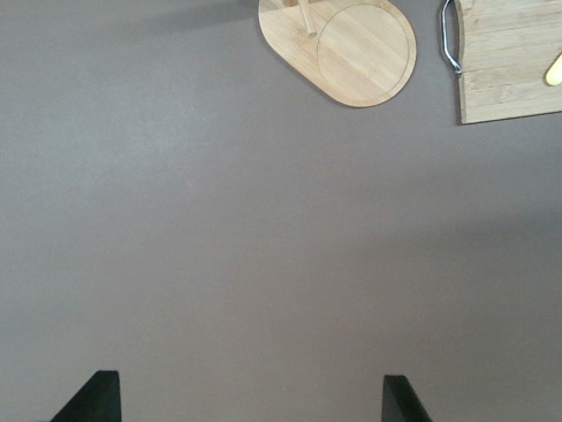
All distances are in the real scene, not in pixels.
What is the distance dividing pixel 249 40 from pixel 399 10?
196 mm

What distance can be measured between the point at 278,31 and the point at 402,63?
6.55 inches

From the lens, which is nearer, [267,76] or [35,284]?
[267,76]

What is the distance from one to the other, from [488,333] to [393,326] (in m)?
0.141

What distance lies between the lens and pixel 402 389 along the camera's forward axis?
13.4 cm

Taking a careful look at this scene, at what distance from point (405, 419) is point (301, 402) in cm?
59.3

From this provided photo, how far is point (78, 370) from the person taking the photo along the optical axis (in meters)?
0.660

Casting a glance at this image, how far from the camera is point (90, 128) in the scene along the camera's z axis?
2.009 ft

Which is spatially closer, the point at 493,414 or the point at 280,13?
the point at 280,13

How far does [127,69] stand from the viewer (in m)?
0.602

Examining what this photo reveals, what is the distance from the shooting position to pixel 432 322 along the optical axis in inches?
25.35

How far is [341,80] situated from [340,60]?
0.081 feet

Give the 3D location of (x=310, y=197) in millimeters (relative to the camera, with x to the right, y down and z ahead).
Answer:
(40, -18, 622)

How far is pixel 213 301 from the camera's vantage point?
2.111 feet

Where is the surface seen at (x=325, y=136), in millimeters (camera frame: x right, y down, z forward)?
(60, -100, 611)

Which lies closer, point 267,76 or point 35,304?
point 267,76

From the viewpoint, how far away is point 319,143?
61.2cm

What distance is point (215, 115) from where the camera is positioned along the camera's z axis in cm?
60.9

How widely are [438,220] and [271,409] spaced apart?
1.229ft

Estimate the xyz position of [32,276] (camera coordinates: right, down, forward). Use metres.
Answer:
(-0.361, 0.095, 0.641)

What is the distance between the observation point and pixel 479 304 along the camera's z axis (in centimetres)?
63.9
